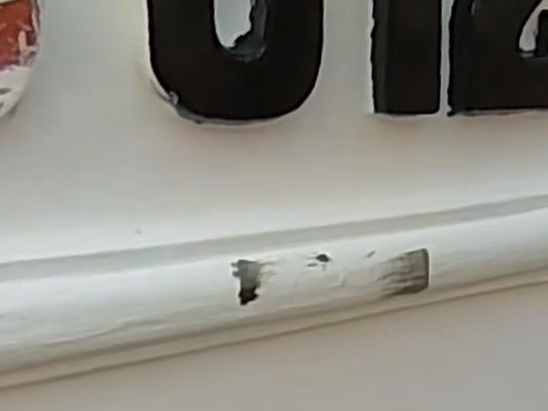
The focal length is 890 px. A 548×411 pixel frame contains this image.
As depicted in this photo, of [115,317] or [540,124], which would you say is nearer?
[115,317]

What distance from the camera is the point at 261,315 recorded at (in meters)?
0.46

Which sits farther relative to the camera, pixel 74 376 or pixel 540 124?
pixel 540 124

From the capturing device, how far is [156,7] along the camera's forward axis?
0.41 metres

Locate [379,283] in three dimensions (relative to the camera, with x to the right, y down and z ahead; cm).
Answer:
(5.6, 4.1, 47.2)

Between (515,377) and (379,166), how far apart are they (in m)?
0.17

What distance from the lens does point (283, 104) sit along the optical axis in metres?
0.45

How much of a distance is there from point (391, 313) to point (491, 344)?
0.269 ft

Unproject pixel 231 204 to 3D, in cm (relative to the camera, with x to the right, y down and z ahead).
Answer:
(-2.0, -0.1, 45.4)

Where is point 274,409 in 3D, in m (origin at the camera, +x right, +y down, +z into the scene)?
(0.002, 0.110, 0.499)

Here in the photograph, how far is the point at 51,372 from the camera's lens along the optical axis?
0.43 m

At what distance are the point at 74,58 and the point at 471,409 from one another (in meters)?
0.32

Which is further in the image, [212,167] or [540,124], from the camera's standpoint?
[540,124]

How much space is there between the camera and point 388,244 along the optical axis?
47.7cm

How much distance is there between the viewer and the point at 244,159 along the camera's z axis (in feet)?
1.49

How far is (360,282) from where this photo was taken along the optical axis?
466mm

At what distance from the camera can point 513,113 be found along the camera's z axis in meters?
0.52

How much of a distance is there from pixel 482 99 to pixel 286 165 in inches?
5.09

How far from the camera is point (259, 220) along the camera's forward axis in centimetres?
45.7

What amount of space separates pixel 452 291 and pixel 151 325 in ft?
0.58

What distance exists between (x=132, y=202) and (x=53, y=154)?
41mm
